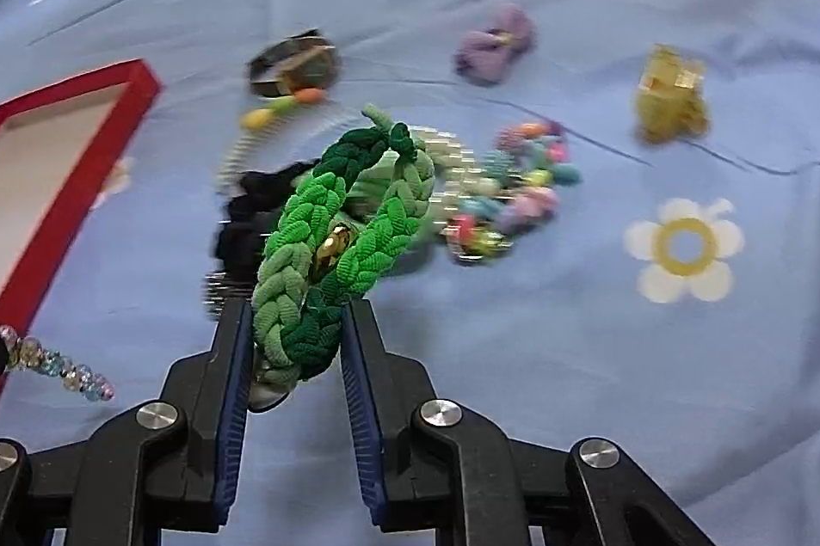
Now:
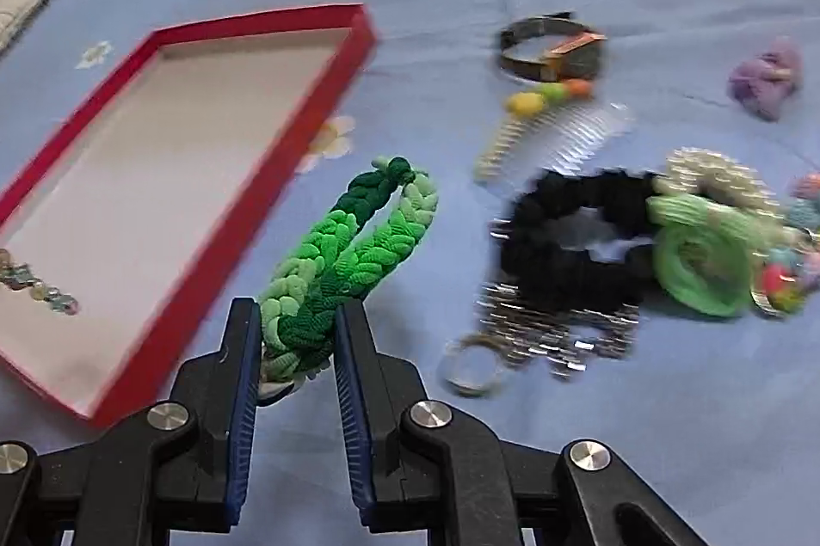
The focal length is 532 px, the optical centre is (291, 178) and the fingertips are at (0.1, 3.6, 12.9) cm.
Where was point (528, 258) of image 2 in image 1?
[229, 245]
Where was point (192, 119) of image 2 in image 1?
[23, 179]
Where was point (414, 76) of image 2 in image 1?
[184, 112]
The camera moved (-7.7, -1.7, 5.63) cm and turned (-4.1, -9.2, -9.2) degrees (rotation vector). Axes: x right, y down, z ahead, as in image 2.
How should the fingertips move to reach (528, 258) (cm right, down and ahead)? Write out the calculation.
Match in image 1: (229, 245)
Lens distortion: too large to triangulate
Depth by eye ≈ 17.3 cm
Right of the camera ≈ 8.4 cm
Down from the camera ≈ 2.8 cm
From the fingertips = (right, down, depth) − fingertips = (8.4, 2.8, 17.3) − (0.1, 3.6, 12.9) = (8.3, -0.8, 4.4) cm
Would closing now pinch that exact spot? no
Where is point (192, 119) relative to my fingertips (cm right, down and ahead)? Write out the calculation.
Match in image 1: (23, 179)
Lens distortion: too large to triangulate
Depth by eye ≈ 36.0 cm
Right of the camera ≈ -6.9 cm
Down from the camera ≈ -4.0 cm
From the fingertips = (right, down, depth) − fingertips = (-6.9, -4.0, 36.0) − (0.1, 3.6, 12.9) = (-7.0, -7.6, 23.1) cm
Would closing now pinch that exact spot? no
